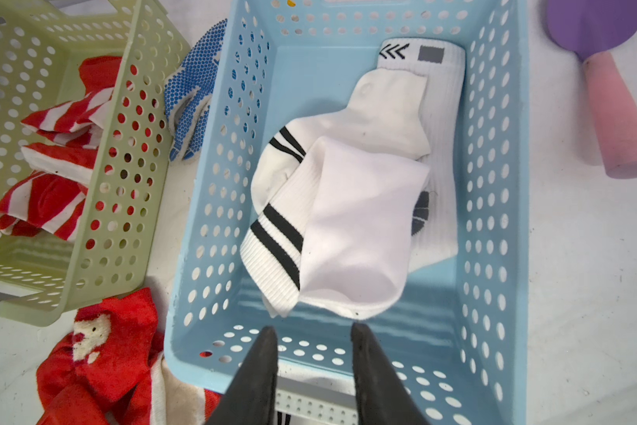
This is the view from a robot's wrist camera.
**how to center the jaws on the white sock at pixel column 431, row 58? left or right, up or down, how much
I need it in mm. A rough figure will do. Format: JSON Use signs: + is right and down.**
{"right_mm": 108, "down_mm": -81}

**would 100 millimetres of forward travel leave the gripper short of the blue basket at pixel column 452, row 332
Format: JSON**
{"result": false}

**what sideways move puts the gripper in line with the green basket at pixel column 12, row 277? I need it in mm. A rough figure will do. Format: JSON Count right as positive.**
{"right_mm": -302}

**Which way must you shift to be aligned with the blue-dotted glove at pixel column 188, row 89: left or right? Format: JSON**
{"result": "left"}

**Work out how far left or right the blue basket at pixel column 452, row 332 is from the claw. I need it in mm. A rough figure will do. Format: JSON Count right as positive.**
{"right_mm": 113}

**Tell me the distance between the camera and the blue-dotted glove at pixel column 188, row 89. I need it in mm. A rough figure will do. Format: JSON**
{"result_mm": 286}

